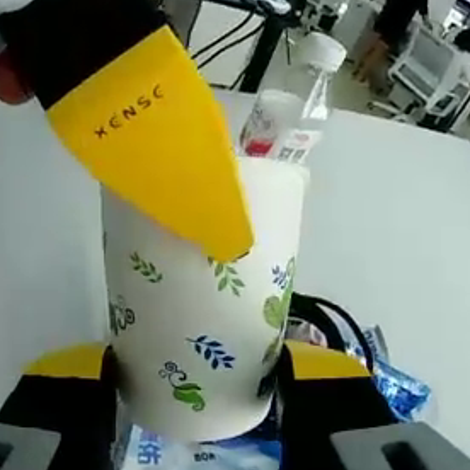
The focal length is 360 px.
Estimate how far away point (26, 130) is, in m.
0.336
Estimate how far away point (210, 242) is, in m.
0.076
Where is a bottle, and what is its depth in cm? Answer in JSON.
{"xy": [290, 114], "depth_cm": 25.9}
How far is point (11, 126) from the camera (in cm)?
33.3
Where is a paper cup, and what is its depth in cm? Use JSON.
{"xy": [194, 319], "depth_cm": 8.5}
